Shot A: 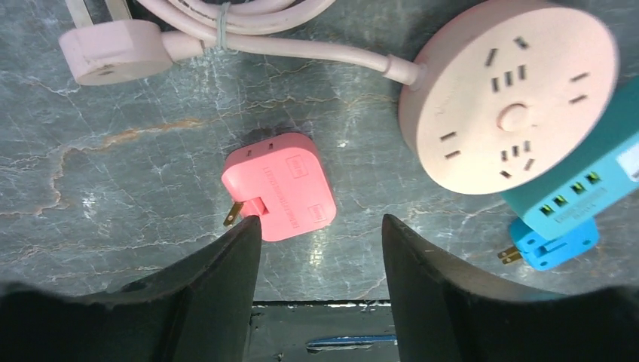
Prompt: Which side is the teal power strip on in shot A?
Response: Right.

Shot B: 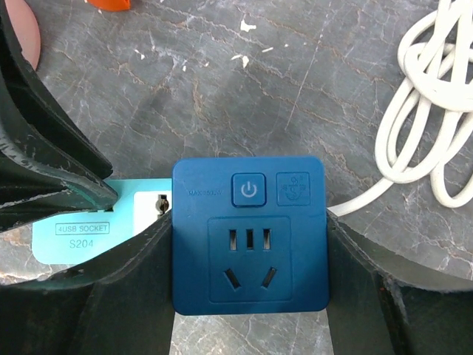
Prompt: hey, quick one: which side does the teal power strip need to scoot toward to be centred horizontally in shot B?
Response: Right.

